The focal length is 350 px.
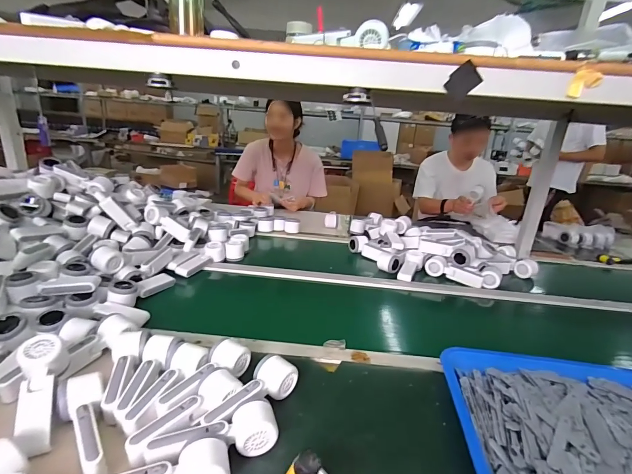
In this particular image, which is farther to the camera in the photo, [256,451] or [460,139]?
[460,139]

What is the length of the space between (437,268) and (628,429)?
24.24 inches

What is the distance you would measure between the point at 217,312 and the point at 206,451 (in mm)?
687

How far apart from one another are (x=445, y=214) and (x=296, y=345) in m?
1.376

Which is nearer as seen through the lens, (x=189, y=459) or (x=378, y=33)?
(x=189, y=459)

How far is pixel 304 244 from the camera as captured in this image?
1371 mm

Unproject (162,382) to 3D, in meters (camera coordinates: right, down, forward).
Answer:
(-0.237, 0.225, 0.536)

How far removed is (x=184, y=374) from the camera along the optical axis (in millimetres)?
571

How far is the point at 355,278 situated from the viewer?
3.465 ft

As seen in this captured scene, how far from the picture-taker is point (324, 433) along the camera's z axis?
0.520 metres

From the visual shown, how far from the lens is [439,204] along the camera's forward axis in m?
1.837

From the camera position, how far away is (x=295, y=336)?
0.984 metres

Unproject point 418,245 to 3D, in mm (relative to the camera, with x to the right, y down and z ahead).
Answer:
(344, 27, 1162)

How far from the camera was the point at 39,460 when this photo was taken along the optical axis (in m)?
0.439

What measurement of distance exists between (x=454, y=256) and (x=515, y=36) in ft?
1.993

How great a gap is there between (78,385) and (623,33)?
4.565 feet

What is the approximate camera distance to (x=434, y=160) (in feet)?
6.442

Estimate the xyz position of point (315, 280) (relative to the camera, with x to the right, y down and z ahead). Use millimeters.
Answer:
(-1, 133, 1071)

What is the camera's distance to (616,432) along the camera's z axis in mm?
498

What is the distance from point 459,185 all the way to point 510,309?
2.560ft

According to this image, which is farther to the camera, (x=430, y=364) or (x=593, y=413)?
(x=430, y=364)

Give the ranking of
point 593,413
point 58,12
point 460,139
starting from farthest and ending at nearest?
point 460,139
point 58,12
point 593,413

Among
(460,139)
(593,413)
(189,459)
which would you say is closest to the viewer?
(189,459)
